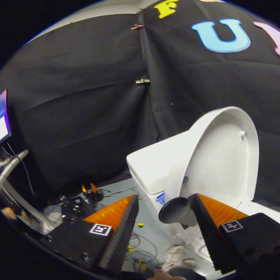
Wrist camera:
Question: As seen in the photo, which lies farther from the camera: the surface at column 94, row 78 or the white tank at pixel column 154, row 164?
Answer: Of the pair the surface at column 94, row 78 and the white tank at pixel column 154, row 164, the one farther out is the surface at column 94, row 78.

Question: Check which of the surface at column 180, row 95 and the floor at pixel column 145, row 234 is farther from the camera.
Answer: Out of the surface at column 180, row 95 and the floor at pixel column 145, row 234, the one further from the camera is the surface at column 180, row 95.

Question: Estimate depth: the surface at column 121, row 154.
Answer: The surface at column 121, row 154 lies at roughly 109.7 centimetres from the camera.

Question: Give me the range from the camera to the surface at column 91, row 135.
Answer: The surface at column 91, row 135 appears at a camera distance of 93.7 centimetres.

